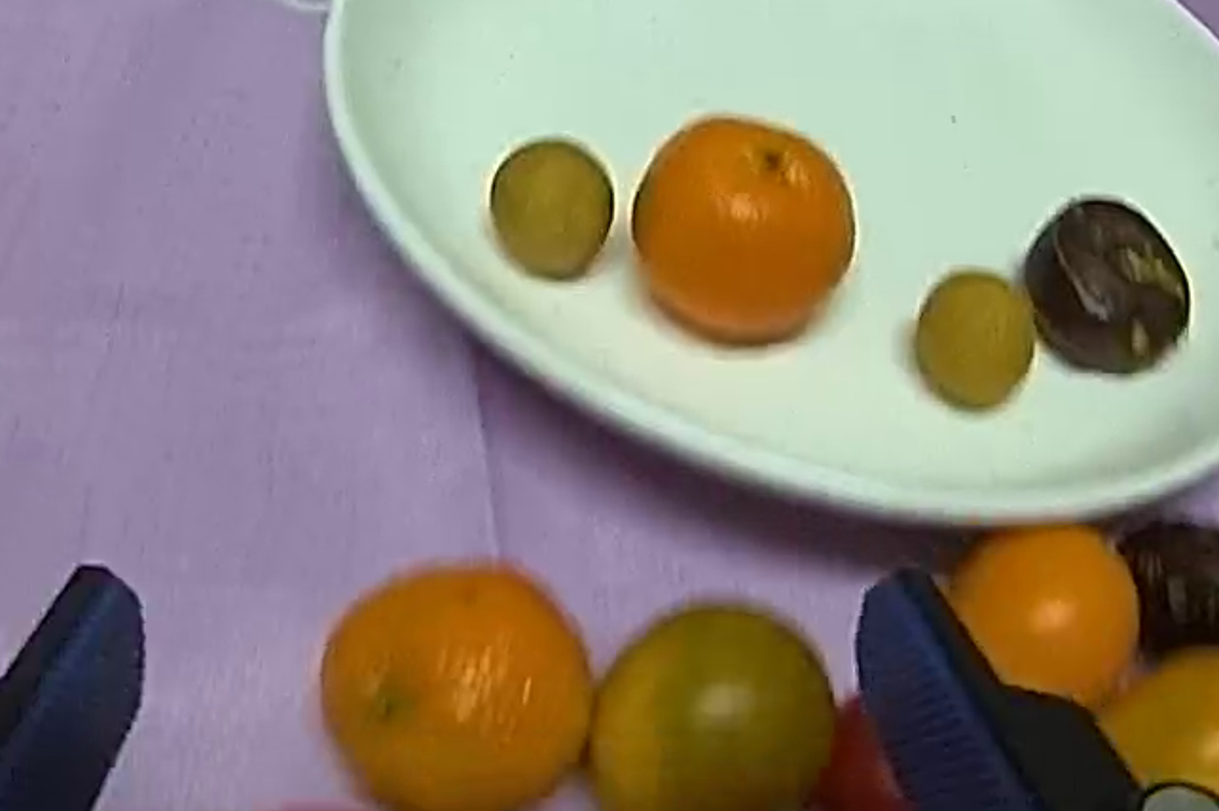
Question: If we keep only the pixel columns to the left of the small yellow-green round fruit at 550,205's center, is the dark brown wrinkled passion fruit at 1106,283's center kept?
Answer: no

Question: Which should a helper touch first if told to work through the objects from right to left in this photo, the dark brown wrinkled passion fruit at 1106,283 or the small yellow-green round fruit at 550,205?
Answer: the dark brown wrinkled passion fruit

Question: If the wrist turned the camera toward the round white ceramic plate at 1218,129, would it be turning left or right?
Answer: right

